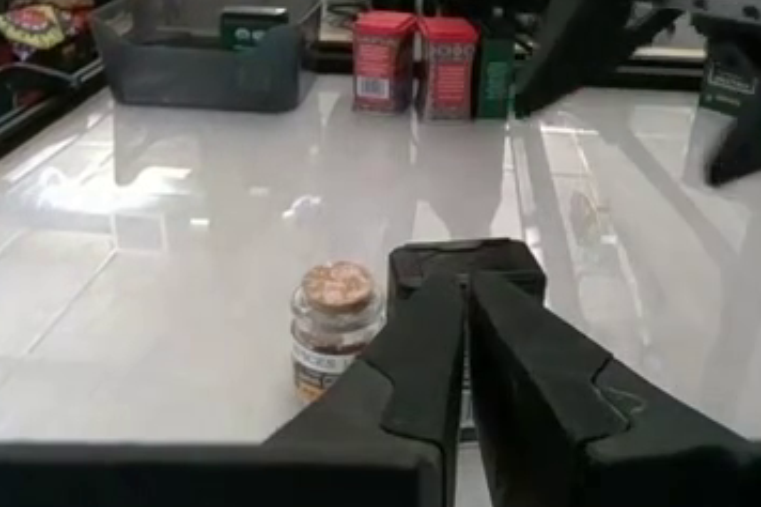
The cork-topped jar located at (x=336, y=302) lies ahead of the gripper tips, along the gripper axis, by 15 cm.
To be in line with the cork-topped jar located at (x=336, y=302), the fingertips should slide 4 cm left.
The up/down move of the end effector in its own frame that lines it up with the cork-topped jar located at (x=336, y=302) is 9 cm down.
